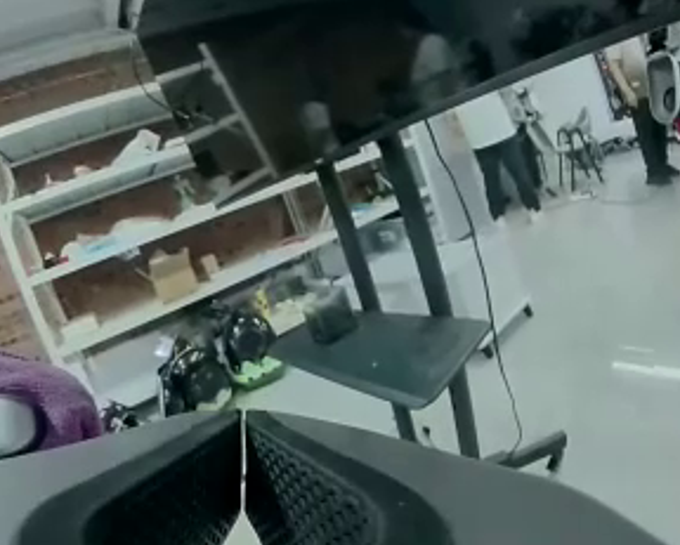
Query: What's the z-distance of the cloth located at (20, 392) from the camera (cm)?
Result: 11.1cm
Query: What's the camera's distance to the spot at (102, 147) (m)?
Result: 2.025m
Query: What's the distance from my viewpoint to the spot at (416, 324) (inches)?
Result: 30.5in
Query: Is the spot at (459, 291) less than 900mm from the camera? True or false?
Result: false
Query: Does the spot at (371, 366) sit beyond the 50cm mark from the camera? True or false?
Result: true
